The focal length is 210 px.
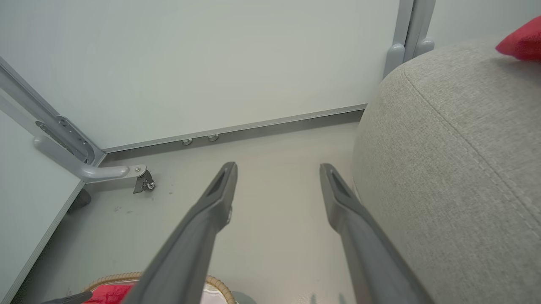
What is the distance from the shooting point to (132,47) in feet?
1.538

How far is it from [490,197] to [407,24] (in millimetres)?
464

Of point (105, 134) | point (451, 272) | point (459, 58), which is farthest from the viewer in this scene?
point (105, 134)

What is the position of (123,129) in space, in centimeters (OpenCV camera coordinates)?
(-46.5, -6.9, 64.6)

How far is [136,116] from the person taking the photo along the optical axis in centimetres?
61.1

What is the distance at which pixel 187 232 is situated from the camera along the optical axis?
0.224 feet

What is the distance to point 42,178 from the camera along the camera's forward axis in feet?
1.671

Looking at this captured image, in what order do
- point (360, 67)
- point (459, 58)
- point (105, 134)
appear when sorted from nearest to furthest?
point (459, 58)
point (360, 67)
point (105, 134)

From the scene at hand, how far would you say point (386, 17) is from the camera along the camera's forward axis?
17.14 inches

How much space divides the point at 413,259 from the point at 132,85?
26.36 inches

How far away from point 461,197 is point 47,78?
2.788ft

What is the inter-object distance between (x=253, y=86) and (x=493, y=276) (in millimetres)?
529

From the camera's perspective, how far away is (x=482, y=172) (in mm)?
146

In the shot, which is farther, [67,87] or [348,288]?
[67,87]

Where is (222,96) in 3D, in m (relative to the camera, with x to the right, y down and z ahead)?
(-0.132, -0.150, 0.569)

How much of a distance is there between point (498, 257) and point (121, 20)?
65.6 centimetres

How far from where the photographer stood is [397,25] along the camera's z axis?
1.461 feet

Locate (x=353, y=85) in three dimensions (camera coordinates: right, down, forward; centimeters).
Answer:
(22.1, -17.6, 54.9)

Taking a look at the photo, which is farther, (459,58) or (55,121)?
(55,121)

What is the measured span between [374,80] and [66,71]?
79.6 centimetres

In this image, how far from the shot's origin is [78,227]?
0.601 m

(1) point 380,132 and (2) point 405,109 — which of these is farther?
(1) point 380,132

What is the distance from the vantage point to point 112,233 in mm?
564
